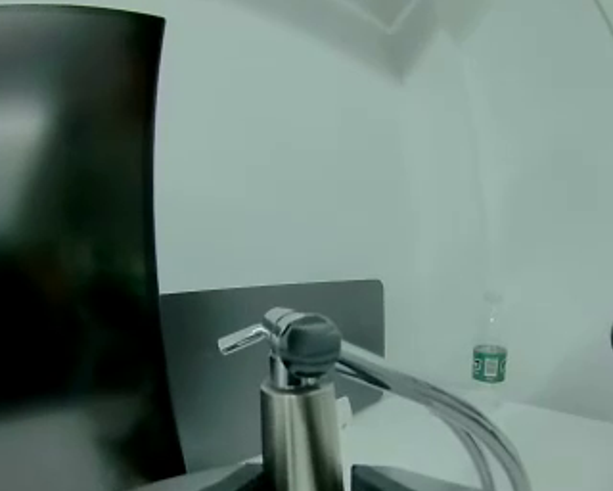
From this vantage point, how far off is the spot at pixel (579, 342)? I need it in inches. ~16.9 in.
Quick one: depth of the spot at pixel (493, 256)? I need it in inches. ~23.1 in.
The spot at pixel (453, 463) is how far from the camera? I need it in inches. ~11.4 in.
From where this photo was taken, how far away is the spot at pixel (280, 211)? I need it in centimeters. ~48.3 cm.
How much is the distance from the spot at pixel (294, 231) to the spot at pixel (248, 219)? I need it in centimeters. ~8.4 cm.
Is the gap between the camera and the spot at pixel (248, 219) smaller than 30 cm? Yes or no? No.
